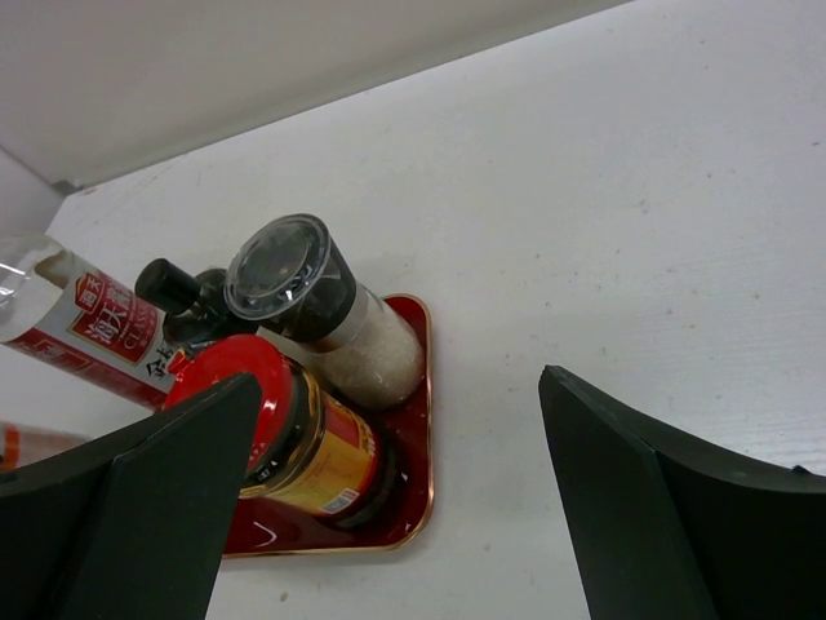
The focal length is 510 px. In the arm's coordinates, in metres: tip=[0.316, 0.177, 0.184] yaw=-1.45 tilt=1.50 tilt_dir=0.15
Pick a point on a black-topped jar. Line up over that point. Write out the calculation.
Black-topped jar: pixel (291, 283)
Where the gripper would land: (533, 512)
Error right in the image ≈ -0.070 m
Error up in the image ≈ 0.080 m
Image right, in the arm's axes = (cos(yaw), sin(yaw)) = (cos(-1.45), sin(-1.45)) = (0.121, -0.993)
Image up, in the arm's axes = (-sin(yaw), cos(yaw)) = (0.993, 0.121)
Move = error right × image right + error up × image up = -0.070 × (0.121, -0.993) + 0.080 × (0.993, 0.121) = (0.071, 0.079) m
New position = tip + move = (0.316, 0.177) + (0.071, 0.079) = (0.387, 0.256) m
Distance to move = √(0.071² + 0.079²) = 0.106 m
Lined up to begin with (within 0.02 m)? 0.106 ≥ 0.02, so no
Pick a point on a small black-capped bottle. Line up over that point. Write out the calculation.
Small black-capped bottle: pixel (199, 319)
Where the gripper would land: (533, 512)
Error right in the image ≈ -0.143 m
Error up in the image ≈ 0.090 m
Image right, in the arm's axes = (cos(yaw), sin(yaw)) = (cos(-1.45), sin(-1.45)) = (0.121, -0.993)
Image up, in the arm's axes = (-sin(yaw), cos(yaw)) = (0.993, 0.121)
Move = error right × image right + error up × image up = -0.143 × (0.121, -0.993) + 0.090 × (0.993, 0.121) = (0.072, 0.153) m
New position = tip + move = (0.316, 0.177) + (0.072, 0.153) = (0.388, 0.330) m
Distance to move = √(0.072² + 0.153²) = 0.169 m
Lined up to begin with (within 0.02 m)? 0.169 ≥ 0.02, so no
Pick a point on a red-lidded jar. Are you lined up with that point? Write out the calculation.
Red-lidded jar: pixel (319, 461)
Where the gripper would land: (533, 512)
Error right in the image ≈ -0.072 m
Error up in the image ≈ 0.009 m
Image right, in the arm's axes = (cos(yaw), sin(yaw)) = (cos(-1.45), sin(-1.45)) = (0.121, -0.993)
Image up, in the arm's axes = (-sin(yaw), cos(yaw)) = (0.993, 0.121)
Move = error right × image right + error up × image up = -0.072 × (0.121, -0.993) + 0.009 × (0.993, 0.121) = (0.000, 0.073) m
New position = tip + move = (0.316, 0.177) + (0.000, 0.073) = (0.316, 0.250) m
Distance to move = √(0.000² + 0.073²) = 0.073 m
Lined up (within 0.02 m)? 0.073 ≥ 0.02, so no
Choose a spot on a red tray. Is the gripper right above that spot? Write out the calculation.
Red tray: pixel (267, 528)
Where the gripper would land: (533, 512)
Error right in the image ≈ -0.170 m
Error up in the image ≈ 0.007 m (as if seen from straight overhead; perspective puts the point's pixel below the landing spot)
Image right, in the arm's axes = (cos(yaw), sin(yaw)) = (cos(-1.45), sin(-1.45)) = (0.121, -0.993)
Image up, in the arm's axes = (-sin(yaw), cos(yaw)) = (0.993, 0.121)
Move = error right × image right + error up × image up = -0.170 × (0.121, -0.993) + 0.007 × (0.993, 0.121) = (-0.014, 0.170) m
New position = tip + move = (0.316, 0.177) + (-0.014, 0.170) = (0.302, 0.347) m
Distance to move = √((-0.014)² + 0.170²) = 0.171 m
Lined up (within 0.02 m)? 0.171 ≥ 0.02, so no
